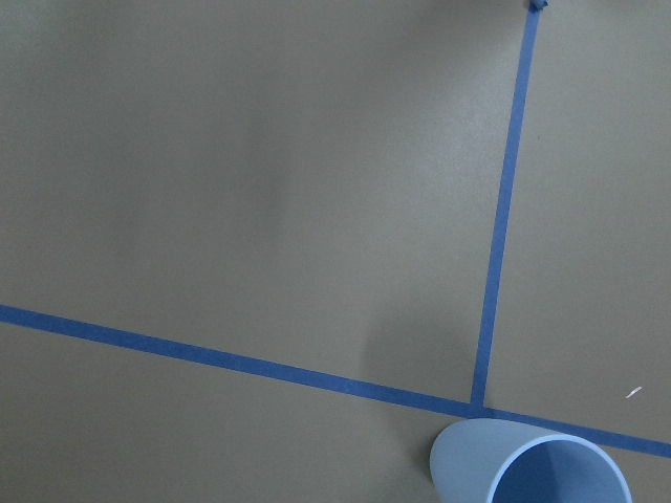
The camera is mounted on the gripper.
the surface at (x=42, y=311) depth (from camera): 30.6 centimetres
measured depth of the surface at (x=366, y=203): 34.7 centimetres
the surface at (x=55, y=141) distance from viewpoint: 32.1 centimetres
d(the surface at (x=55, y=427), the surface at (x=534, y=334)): 32.4 centimetres
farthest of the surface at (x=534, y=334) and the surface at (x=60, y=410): The surface at (x=534, y=334)
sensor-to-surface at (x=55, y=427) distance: 29.9 centimetres
